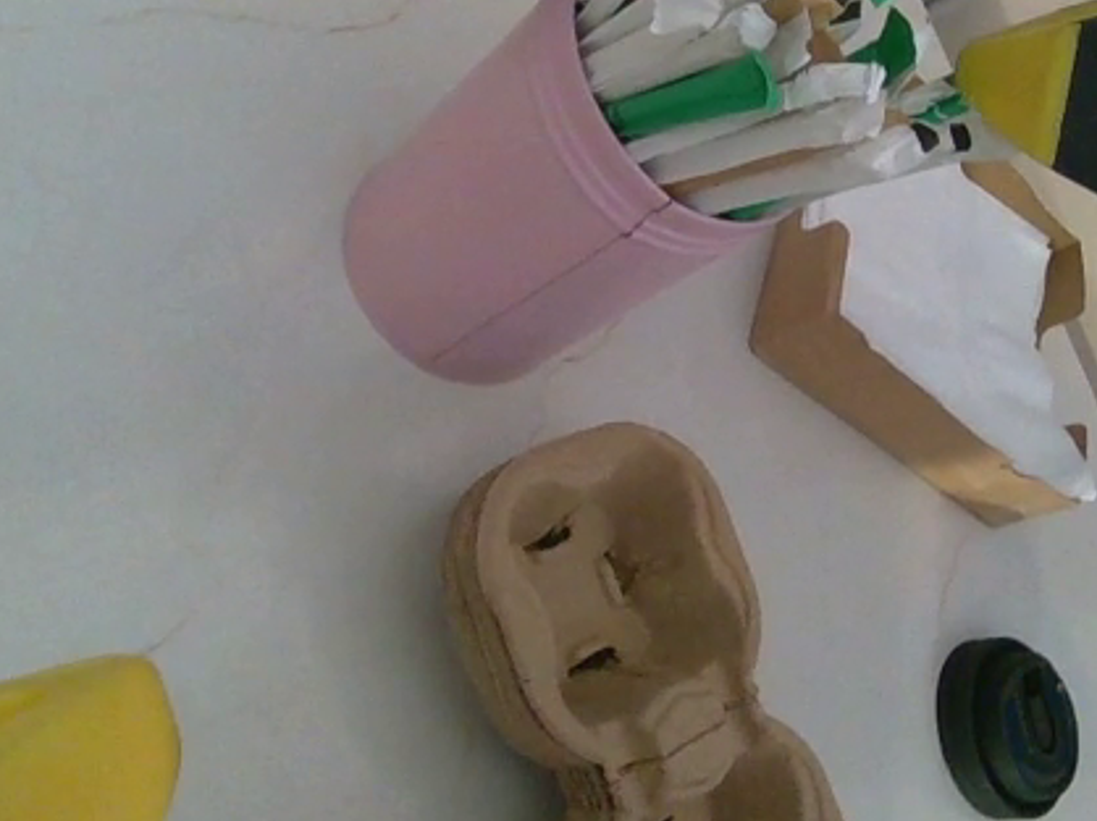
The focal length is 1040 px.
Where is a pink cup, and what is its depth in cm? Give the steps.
Position in the image: (513, 229)
Edges: (441, 105), (606, 323)
Span in pixels = √((606 - 441)² + (323 - 105)²) = 273 px
Real span ≈ 9.5 cm
Depth = focal length · real span / span in pixels = 1040 · 9.5 / 273 = 36.2 cm
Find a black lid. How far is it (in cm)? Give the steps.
Position in the image: (1001, 701)
Edges: (1007, 638), (1007, 817)
Span in pixels = 817 - 638 = 179 px
Real span ≈ 8.6 cm
Depth = focal length · real span / span in pixels = 1040 · 8.6 / 179 = 50.0 cm
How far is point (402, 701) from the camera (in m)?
0.35
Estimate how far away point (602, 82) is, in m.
0.29
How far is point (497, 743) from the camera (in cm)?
37.0
